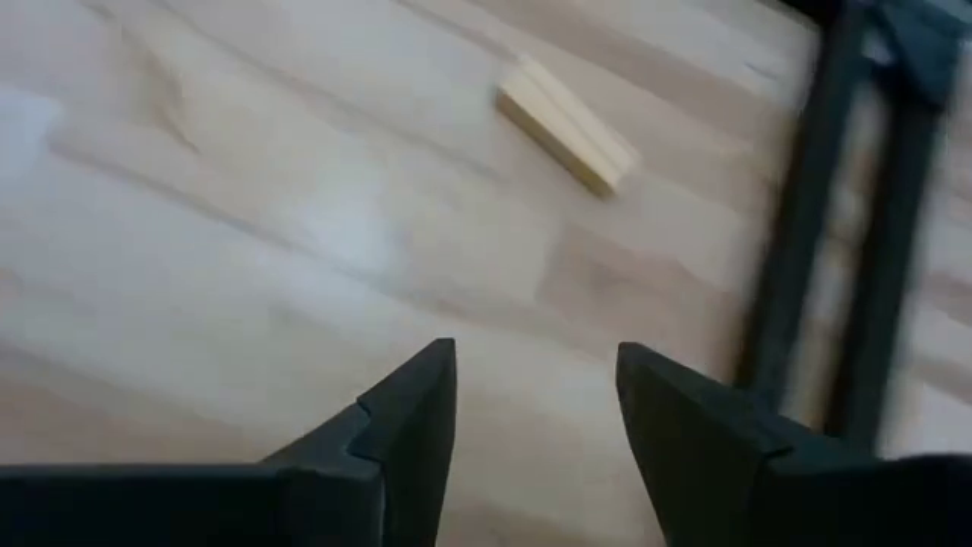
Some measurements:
Q: Looking down the gripper's axis, how far ahead of the tips is the seemingly tan block? Give it in m. Number only.
A: 0.149
Q: Seen from my wrist camera, is the seemingly tan block above or below my line, and how far? Give it in m.
A: up: 0.049
